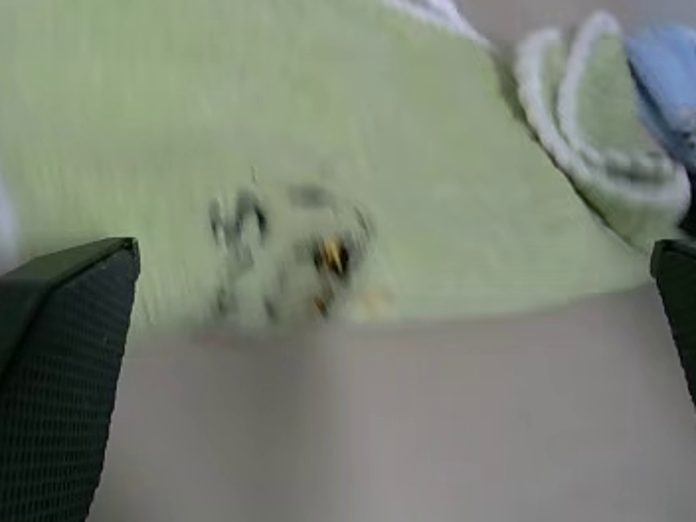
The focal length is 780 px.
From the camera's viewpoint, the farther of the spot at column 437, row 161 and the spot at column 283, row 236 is the spot at column 437, row 161.
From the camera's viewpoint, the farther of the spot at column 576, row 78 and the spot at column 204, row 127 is the spot at column 576, row 78.
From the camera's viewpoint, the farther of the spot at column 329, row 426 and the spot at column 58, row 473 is the spot at column 329, row 426.
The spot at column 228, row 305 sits 15.0 centimeters from the camera.
